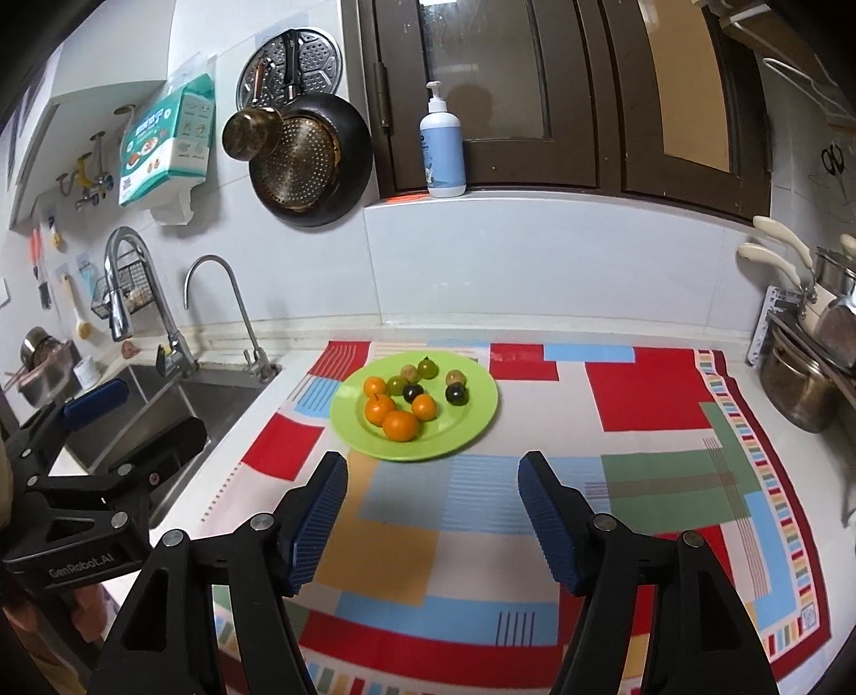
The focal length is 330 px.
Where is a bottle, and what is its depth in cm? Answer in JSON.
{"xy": [441, 138], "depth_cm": 37.9}
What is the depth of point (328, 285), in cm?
54.4
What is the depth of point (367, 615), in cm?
21.1
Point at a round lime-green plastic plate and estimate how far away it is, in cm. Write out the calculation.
Position in the image: (456, 425)
Endpoints: (330, 415), (497, 397)
Size in pixels = √((497 − 330)² + (415 − 397)²) = 168 px
Actual size ≈ 21.3 cm
Depth = focal length × actual size ÷ size in pixels = 330 × 21.3 ÷ 168 = 41.8 cm
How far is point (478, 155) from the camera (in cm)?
43.6
